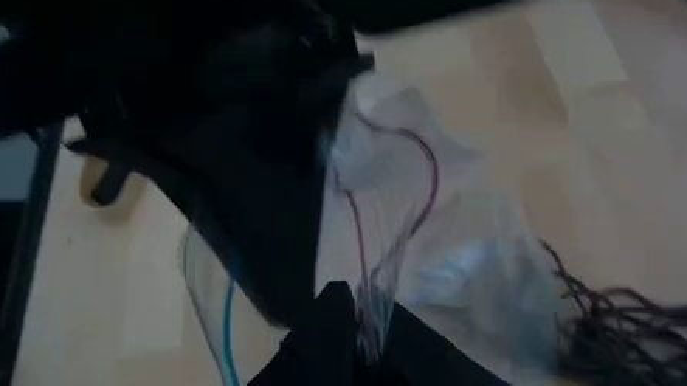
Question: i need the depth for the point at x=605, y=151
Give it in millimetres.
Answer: It's 320 millimetres away.

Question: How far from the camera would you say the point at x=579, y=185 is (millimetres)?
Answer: Estimated at 310 millimetres.

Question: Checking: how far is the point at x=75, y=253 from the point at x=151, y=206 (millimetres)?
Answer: approx 63 millimetres

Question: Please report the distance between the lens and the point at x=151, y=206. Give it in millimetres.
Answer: Depth: 351 millimetres.

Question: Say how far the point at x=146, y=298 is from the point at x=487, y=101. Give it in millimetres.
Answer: That's roughly 262 millimetres.

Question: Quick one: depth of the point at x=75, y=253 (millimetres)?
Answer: Somewhere near 342 millimetres.

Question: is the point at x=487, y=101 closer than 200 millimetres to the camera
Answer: No.

